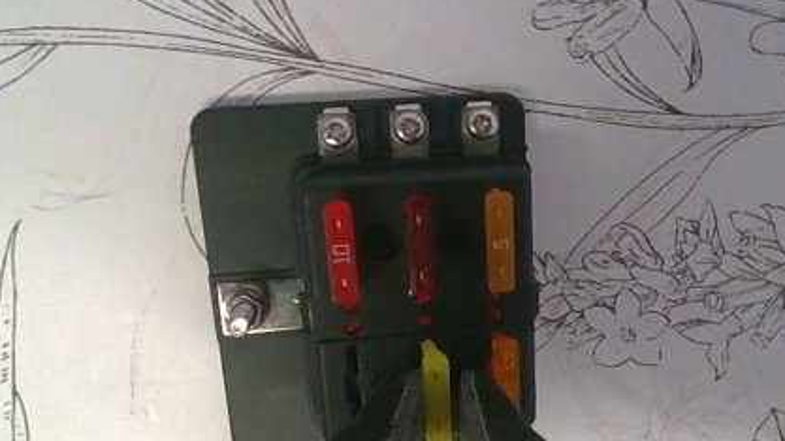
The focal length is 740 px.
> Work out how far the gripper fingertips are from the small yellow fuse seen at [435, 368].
0.5 centimeters
